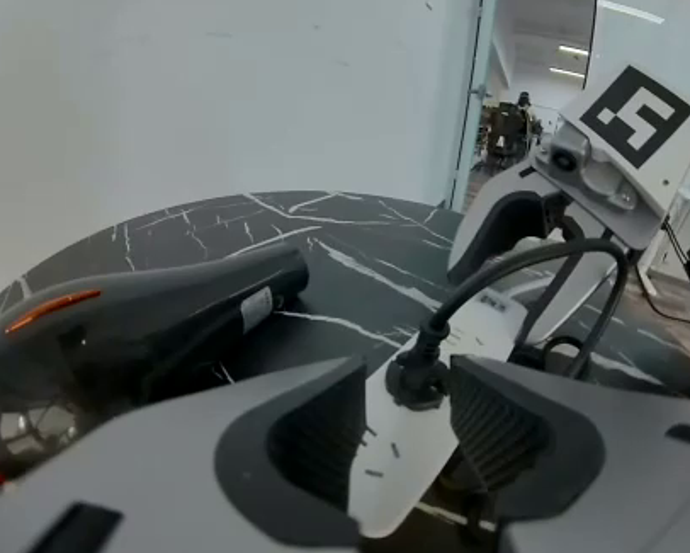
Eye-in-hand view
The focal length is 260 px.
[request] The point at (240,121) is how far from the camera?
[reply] About 18.7 inches
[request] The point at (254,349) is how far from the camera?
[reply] About 7.3 inches
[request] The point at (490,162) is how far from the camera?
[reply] About 110.9 inches
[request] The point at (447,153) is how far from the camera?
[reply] About 61.1 inches
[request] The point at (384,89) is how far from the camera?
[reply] About 30.3 inches
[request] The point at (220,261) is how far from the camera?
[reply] About 6.9 inches
